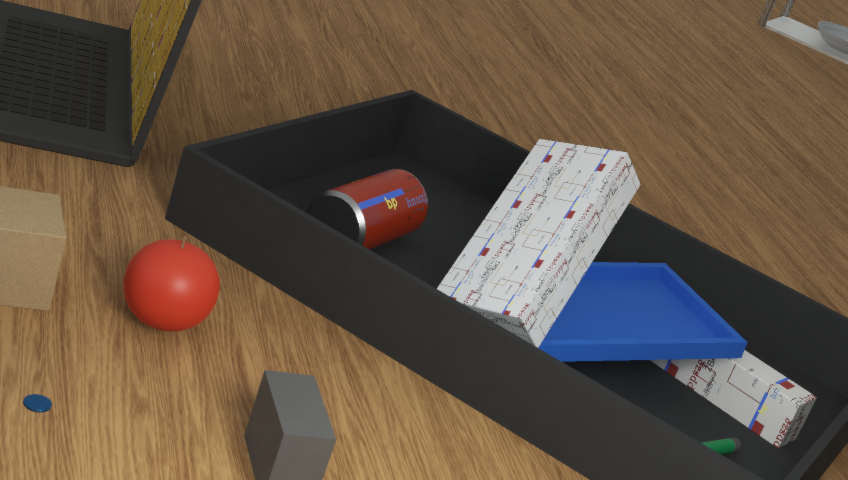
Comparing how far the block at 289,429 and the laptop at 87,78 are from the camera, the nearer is the block.
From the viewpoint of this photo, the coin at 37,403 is 1.0 meters away.
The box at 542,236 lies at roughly 1.2 meters from the camera.
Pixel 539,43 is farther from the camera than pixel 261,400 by 1.2 meters.
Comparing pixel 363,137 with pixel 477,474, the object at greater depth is pixel 363,137.
